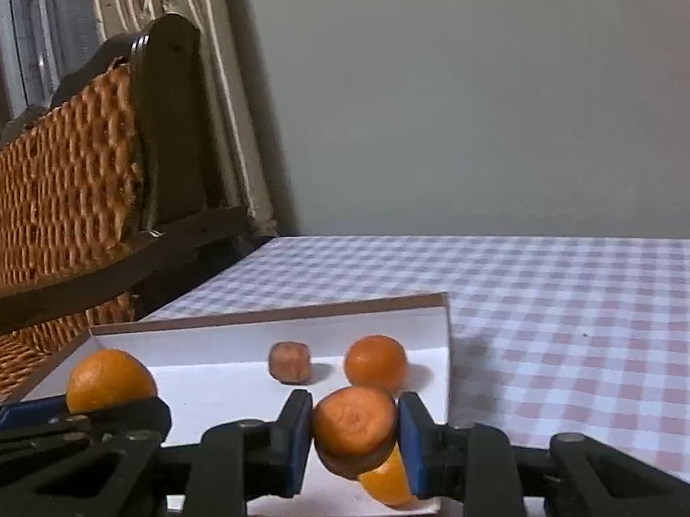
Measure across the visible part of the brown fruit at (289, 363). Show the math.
Physical size ≈ 3.1 cm
Opposite edges: (267, 363), (311, 363)
Apparent size = 311 - 267 = 44 px
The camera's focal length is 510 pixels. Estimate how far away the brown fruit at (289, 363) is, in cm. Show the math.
Distance = focal length · physical size / apparent size = 510 · 3.1 / 44 = 35.9 cm
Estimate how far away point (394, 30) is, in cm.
60.0
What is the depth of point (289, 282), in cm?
58.5
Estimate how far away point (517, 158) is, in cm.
57.8
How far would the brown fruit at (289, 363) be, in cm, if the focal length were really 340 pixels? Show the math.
Distance = focal length · physical size / apparent size = 340 · 3.1 / 44 = 24.0 cm
